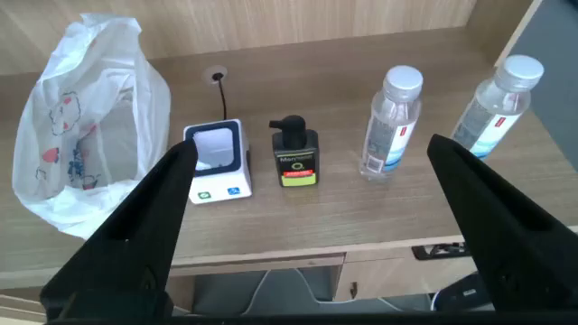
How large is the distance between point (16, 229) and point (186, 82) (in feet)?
1.255

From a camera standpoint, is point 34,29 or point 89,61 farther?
point 34,29

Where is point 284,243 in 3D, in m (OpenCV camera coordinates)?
(-0.006, 0.118, 0.429)

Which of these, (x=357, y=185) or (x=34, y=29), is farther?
(x=34, y=29)

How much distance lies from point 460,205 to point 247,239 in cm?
36.9

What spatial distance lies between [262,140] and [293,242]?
0.193 metres

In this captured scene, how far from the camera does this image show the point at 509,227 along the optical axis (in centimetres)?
7.7

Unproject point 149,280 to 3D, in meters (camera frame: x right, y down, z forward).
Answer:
(-0.038, 0.032, 0.080)

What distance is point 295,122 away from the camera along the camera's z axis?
14.61 inches

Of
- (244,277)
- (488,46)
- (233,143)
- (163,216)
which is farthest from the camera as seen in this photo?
(244,277)

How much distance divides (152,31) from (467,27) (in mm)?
683

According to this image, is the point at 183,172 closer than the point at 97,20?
Yes

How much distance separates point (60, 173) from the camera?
18.97 inches

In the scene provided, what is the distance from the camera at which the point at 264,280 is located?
105.0cm

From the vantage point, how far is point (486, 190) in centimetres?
8.9

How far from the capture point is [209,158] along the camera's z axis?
1.448 ft

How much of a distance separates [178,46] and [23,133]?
1.133 ft

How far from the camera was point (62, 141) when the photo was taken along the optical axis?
509mm

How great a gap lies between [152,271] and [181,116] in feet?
1.755

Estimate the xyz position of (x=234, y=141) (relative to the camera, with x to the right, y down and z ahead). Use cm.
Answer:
(-8.3, -3.0, 45.2)

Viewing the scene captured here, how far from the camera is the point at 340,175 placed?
1.589 feet

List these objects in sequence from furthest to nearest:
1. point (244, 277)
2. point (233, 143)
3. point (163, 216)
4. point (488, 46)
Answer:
point (244, 277) → point (488, 46) → point (233, 143) → point (163, 216)

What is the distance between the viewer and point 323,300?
1.005 meters
